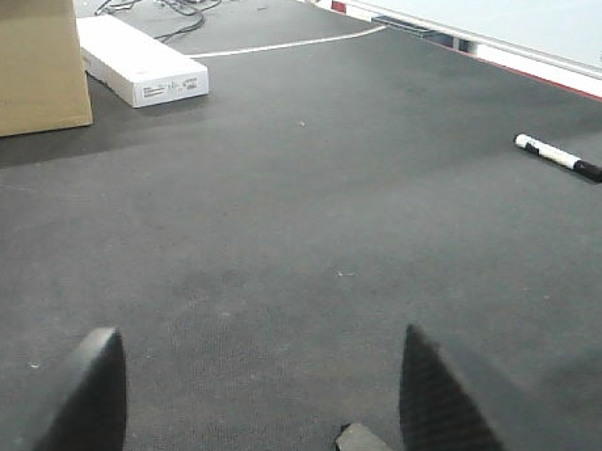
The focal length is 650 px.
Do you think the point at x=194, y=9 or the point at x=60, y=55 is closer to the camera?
The point at x=60, y=55
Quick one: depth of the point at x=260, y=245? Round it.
About 26 inches
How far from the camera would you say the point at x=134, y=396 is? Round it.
About 19 inches
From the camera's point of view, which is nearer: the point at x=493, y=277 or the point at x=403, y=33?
The point at x=493, y=277
